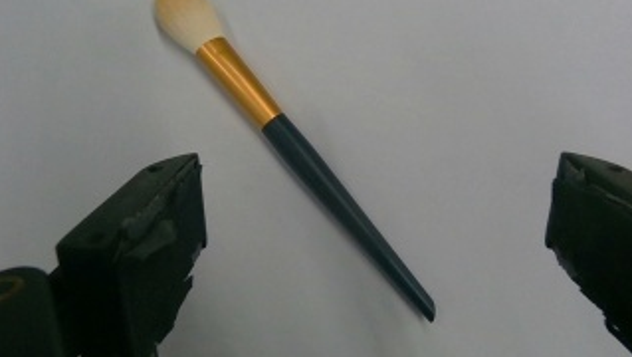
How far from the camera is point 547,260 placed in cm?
18.7

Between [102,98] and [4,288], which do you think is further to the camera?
[102,98]

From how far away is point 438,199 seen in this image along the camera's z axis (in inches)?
7.44

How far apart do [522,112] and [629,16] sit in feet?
0.312

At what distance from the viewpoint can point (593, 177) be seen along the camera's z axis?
3.22 inches

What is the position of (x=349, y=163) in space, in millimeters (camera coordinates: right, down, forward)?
(15, -7, 190)

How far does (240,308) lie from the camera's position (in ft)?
0.561

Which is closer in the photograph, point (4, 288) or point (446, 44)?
point (4, 288)

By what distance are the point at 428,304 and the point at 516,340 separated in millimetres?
41

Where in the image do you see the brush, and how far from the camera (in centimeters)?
[300, 145], 18.0 centimeters

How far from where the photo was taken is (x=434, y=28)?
0.694 feet

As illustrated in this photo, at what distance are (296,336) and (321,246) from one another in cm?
3.6

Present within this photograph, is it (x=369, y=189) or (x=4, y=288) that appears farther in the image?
(x=369, y=189)

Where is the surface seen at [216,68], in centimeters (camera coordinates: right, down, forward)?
(-4.3, -4.8, 18.6)

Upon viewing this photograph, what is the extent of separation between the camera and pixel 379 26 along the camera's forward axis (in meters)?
0.209

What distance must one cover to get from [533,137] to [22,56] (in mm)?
235

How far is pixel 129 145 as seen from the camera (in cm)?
18.3

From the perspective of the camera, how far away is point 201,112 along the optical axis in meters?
0.190
